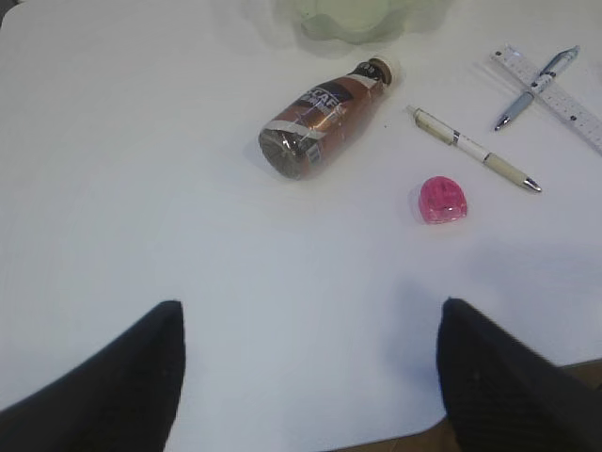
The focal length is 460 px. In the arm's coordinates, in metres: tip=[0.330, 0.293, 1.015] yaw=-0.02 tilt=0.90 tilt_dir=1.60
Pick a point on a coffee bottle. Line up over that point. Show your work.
Coffee bottle: pixel (320, 115)
Spot straight below the gripper: (326, 430)
Error right in the picture ≈ 0.000 m
Error up in the picture ≈ 0.249 m
Picture right, in the arm's axes = (cos(yaw), sin(yaw)) = (cos(-0.02), sin(-0.02)) = (1.000, -0.020)
Picture up, in the arm's axes = (-sin(yaw), cos(yaw)) = (0.020, 1.000)
Move = error right × picture right + error up × picture up = 0.000 × (1.000, -0.020) + 0.249 × (0.020, 1.000) = (0.005, 0.249) m
Target = tip + move = (0.330, 0.293) + (0.005, 0.249) = (0.335, 0.542) m
Distance to move = √(0.005² + 0.249²) = 0.249 m
Lined up already (within 0.02 m)? 0.249 ≥ 0.02, so no
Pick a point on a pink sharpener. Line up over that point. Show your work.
Pink sharpener: pixel (442, 198)
Spot straight below the gripper: (326, 430)
Error right in the picture ≈ 0.105 m
Error up in the picture ≈ 0.182 m
Picture right, in the arm's axes = (cos(yaw), sin(yaw)) = (cos(-0.02), sin(-0.02)) = (1.000, -0.020)
Picture up, in the arm's axes = (-sin(yaw), cos(yaw)) = (0.020, 1.000)
Move = error right × picture right + error up × picture up = 0.105 × (1.000, -0.020) + 0.182 × (0.020, 1.000) = (0.109, 0.180) m
Target = tip + move = (0.330, 0.293) + (0.109, 0.180) = (0.439, 0.473) m
Distance to move = √(0.109² + 0.180²) = 0.210 m
Lined up already (within 0.02 m)? 0.210 ≥ 0.02, so no
